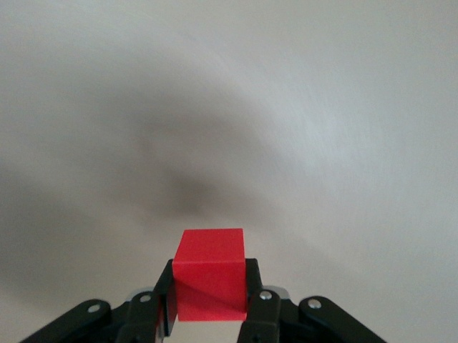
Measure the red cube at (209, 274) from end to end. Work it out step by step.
Real size ~ 4.4 cm
Edge pixels: (208, 229), (210, 320)
Size in the image = sqrt((210 - 208)**2 + (320 - 229)**2) = 91 px
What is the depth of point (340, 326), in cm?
9.5
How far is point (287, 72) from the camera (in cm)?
21.9
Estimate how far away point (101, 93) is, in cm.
23.2
